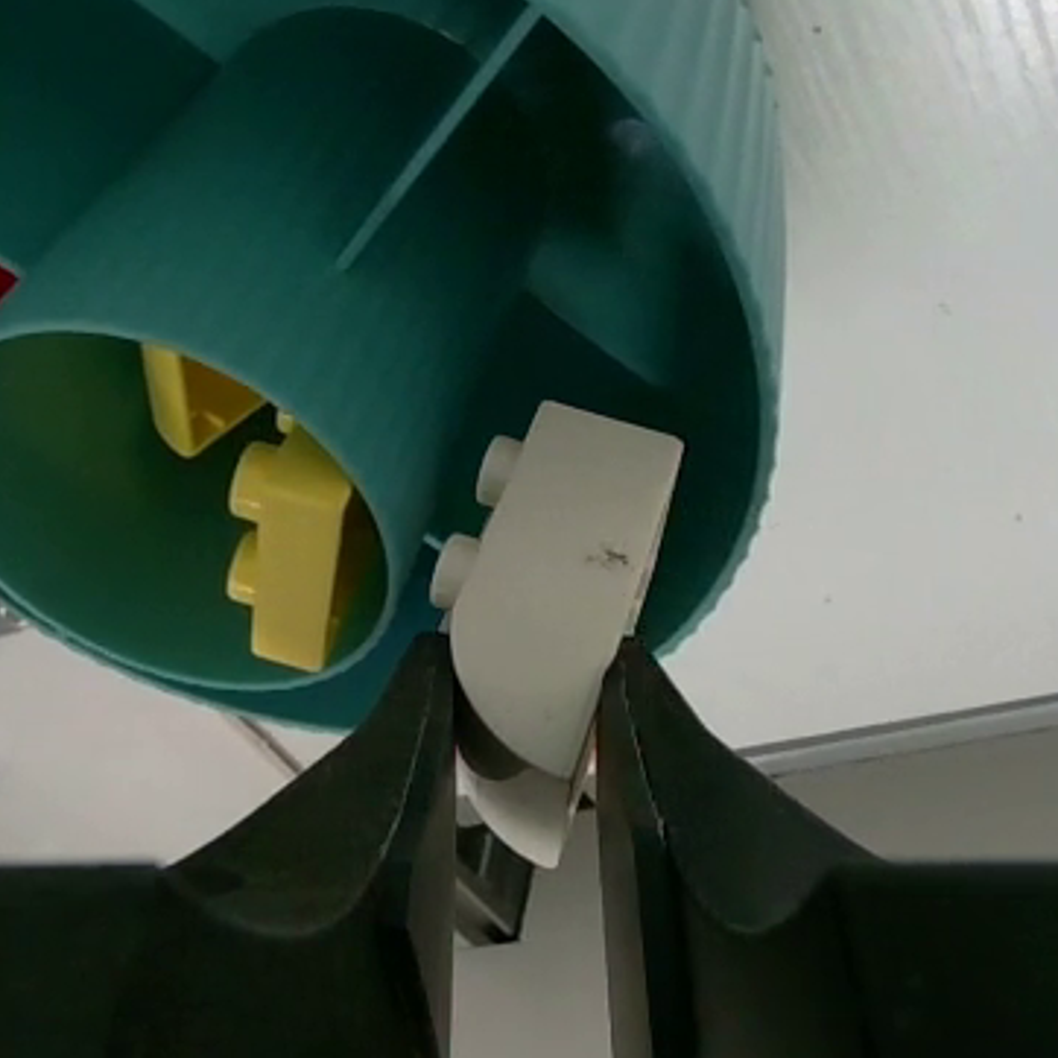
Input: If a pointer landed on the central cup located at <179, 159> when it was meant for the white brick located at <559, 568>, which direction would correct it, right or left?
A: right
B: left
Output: A
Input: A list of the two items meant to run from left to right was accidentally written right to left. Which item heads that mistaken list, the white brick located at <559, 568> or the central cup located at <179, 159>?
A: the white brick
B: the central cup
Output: A
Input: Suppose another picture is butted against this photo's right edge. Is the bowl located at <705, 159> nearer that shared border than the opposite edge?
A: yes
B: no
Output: A
